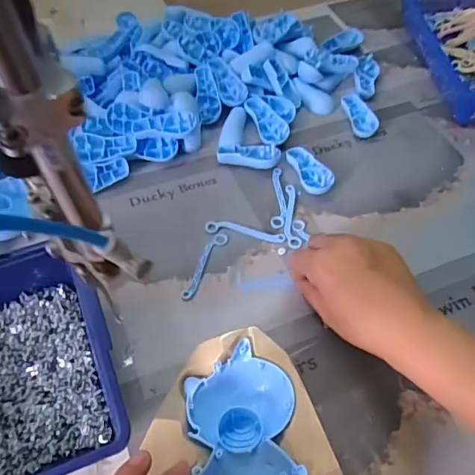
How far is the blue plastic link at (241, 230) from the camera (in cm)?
46.7
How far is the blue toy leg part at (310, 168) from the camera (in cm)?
50.8
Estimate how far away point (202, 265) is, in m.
0.442
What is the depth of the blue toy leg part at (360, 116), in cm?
56.3
